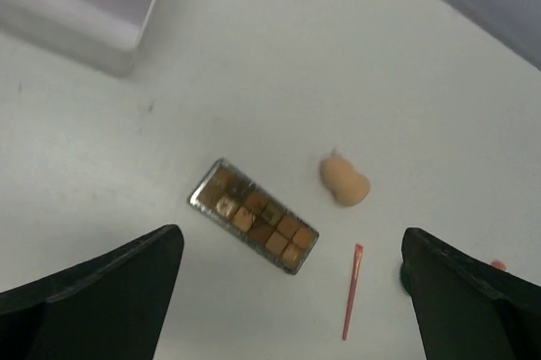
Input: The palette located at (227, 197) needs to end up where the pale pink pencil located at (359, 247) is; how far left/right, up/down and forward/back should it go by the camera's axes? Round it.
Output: 5 inches to the right, 2 inches down and 3 inches forward
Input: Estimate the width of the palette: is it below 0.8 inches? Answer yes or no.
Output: no
